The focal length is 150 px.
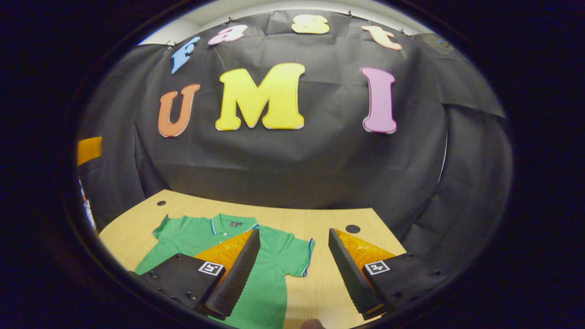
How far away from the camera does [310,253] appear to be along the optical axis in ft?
1.08

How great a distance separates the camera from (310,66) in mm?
435

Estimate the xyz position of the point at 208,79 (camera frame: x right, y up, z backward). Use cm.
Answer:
(-39.0, 46.4, -45.8)

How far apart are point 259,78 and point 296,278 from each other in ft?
2.42

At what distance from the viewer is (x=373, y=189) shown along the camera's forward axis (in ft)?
1.78

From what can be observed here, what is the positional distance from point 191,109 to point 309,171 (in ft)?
2.01

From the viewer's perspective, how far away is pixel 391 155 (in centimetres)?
48.8

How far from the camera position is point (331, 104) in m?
0.46

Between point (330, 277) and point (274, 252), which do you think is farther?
point (274, 252)

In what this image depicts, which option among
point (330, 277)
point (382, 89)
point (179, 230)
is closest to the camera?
point (330, 277)

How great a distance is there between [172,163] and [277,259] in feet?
2.25

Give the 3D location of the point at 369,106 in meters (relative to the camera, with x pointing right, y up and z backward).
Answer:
(0.280, 0.261, -0.446)

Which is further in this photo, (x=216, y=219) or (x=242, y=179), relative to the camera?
(x=242, y=179)

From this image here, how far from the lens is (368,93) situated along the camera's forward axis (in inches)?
17.03

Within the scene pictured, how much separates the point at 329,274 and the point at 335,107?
0.58 meters

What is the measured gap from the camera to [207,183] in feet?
1.89

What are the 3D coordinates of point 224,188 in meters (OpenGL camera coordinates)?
(-0.298, -0.094, -0.579)

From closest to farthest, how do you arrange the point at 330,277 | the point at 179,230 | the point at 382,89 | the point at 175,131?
the point at 330,277 → the point at 179,230 → the point at 382,89 → the point at 175,131

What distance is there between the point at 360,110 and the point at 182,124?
0.77 m

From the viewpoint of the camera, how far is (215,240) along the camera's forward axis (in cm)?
34.9

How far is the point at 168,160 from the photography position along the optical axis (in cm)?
54.7

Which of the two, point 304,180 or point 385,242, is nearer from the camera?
point 385,242

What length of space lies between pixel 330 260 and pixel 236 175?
481mm
